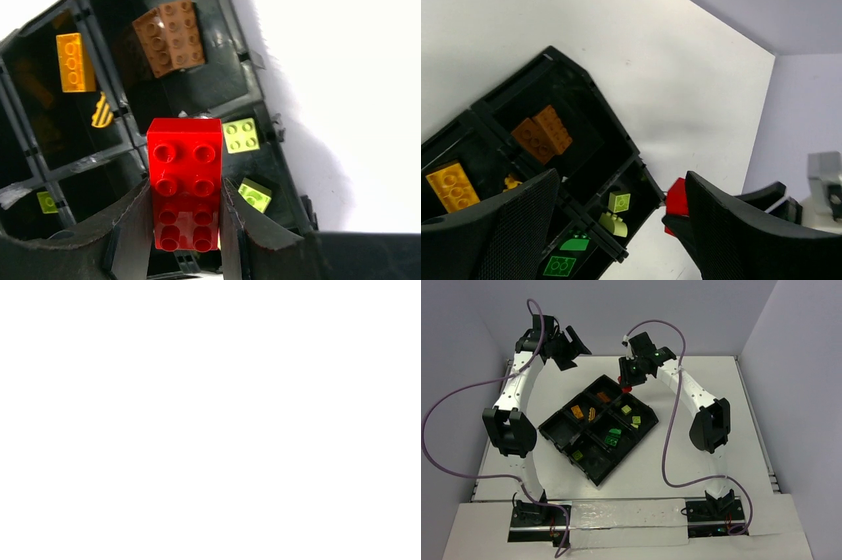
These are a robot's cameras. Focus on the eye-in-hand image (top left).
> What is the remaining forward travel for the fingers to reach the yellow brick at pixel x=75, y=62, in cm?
19.5 centimetres along the approach axis.
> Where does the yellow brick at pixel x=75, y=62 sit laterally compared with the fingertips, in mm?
Looks like 133 millimetres to the left.
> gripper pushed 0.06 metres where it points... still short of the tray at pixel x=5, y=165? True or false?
true
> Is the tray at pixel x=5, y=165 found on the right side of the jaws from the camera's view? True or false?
false
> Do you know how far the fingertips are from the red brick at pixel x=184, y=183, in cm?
1.7 centimetres away.
